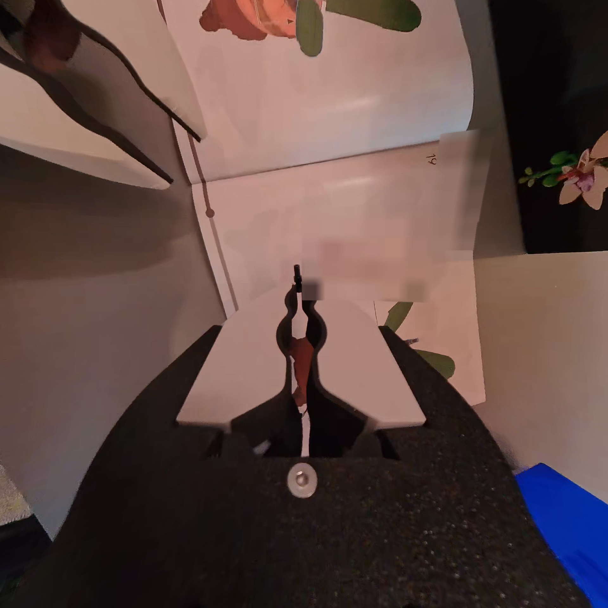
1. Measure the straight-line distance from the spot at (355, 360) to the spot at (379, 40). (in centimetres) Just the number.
19.0
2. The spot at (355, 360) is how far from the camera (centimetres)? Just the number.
8.0
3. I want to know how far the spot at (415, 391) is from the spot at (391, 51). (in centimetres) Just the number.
19.4
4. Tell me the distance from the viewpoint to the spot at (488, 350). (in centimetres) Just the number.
19.7
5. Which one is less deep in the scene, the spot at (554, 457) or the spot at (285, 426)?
spot at (285, 426)
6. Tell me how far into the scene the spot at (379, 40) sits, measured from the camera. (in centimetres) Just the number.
15.1
